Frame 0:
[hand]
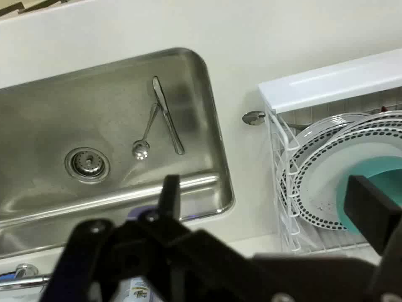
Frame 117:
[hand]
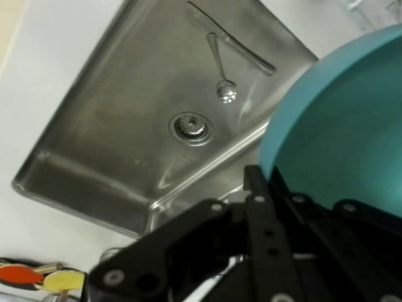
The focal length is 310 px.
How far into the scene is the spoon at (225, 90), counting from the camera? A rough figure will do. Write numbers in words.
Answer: sixty-six centimetres
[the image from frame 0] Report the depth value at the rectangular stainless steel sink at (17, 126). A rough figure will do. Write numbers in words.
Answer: seventy-three centimetres
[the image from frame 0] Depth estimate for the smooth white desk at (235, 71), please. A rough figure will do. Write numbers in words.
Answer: fifty-four centimetres
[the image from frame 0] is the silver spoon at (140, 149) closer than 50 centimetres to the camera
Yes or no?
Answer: no
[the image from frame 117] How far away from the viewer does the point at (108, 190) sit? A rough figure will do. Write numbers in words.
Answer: ninety-two centimetres
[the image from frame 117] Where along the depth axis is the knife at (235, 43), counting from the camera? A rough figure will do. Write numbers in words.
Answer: fifty-eight centimetres
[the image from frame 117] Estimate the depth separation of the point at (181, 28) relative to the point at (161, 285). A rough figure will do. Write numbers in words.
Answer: forty-eight centimetres
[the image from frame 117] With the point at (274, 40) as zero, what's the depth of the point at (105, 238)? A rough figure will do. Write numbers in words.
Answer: thirty-four centimetres
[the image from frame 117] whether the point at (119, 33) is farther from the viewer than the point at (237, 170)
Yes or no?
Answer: no
